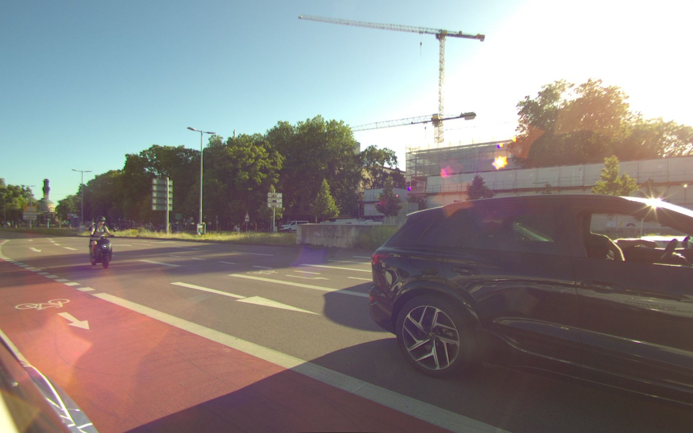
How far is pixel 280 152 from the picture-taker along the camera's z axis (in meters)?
71.6

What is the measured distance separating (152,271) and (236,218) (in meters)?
53.6

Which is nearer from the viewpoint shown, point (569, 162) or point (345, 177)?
point (569, 162)

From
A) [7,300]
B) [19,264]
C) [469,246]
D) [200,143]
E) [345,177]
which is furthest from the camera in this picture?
[345,177]

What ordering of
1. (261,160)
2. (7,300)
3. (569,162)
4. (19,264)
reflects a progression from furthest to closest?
(261,160)
(569,162)
(19,264)
(7,300)

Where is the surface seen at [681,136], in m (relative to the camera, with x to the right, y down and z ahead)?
(48.78, -10.94, 51.53)

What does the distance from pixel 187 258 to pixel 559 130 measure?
53.0 m

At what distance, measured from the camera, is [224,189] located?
5874 cm

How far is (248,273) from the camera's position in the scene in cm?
1014

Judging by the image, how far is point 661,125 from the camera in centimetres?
5539

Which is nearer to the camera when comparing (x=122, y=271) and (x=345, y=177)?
(x=122, y=271)

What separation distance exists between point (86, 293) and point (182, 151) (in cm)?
7693

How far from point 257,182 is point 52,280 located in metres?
52.8

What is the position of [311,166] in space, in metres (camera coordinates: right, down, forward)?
(-6.06, -9.76, 73.69)

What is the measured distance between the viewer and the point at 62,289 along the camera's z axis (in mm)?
8075

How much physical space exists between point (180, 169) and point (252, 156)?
23040mm

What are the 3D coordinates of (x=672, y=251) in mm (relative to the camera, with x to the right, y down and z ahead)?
(3230, 343, 3511)

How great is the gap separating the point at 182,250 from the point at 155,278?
9.98 metres

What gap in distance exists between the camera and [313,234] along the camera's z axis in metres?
18.1

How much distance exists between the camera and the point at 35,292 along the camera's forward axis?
789cm

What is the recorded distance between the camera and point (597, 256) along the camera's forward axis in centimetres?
265

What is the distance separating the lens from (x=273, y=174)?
2605 inches

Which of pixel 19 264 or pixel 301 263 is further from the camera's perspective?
pixel 19 264
